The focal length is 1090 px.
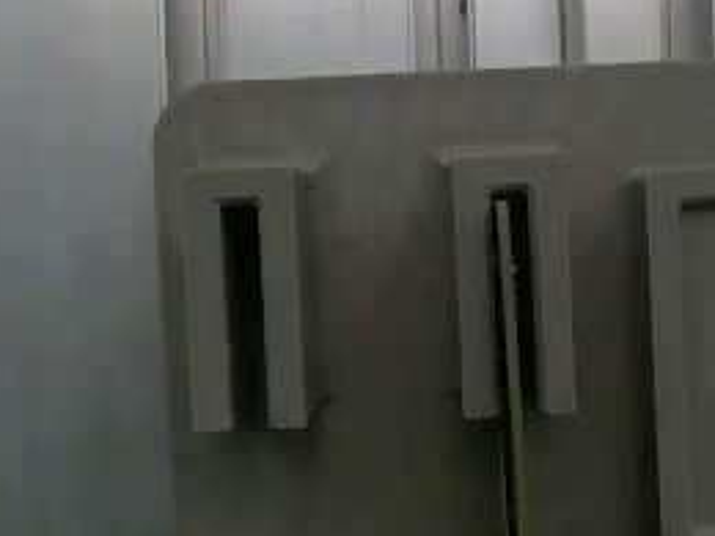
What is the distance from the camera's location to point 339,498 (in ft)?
0.556

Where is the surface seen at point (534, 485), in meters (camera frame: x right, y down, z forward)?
(0.028, 0.033, 0.167)

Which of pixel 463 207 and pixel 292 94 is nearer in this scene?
pixel 463 207

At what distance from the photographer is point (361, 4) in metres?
0.174

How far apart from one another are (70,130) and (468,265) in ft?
0.231

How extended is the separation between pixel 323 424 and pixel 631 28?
7.9 cm

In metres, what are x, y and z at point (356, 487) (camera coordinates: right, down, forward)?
(0.000, 0.034, 0.169)

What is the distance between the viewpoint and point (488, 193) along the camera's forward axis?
0.476ft

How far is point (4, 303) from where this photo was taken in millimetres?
178

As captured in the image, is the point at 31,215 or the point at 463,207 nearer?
the point at 463,207

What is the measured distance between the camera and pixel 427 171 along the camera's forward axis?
16.6 centimetres

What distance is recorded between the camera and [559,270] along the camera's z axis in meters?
0.151

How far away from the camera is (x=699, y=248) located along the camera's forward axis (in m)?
0.156

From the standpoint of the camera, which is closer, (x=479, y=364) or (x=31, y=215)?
(x=479, y=364)

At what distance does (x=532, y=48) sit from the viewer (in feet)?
0.566

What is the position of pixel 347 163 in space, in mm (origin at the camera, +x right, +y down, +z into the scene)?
(-1, -16, 167)

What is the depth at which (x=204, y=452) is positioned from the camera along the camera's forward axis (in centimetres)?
17.1

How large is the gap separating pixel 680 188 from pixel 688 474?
0.137 feet

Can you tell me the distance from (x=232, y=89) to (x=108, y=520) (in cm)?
7.1

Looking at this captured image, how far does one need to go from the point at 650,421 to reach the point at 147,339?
80mm

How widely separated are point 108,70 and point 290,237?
0.051m
